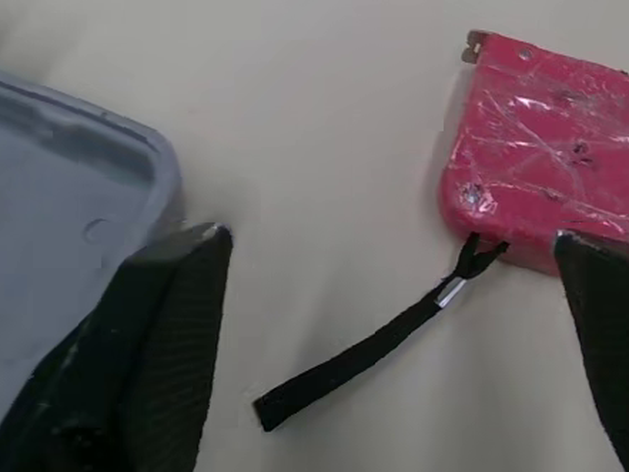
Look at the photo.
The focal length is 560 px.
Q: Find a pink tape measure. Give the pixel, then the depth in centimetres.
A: (x=566, y=164), 12.7 centimetres
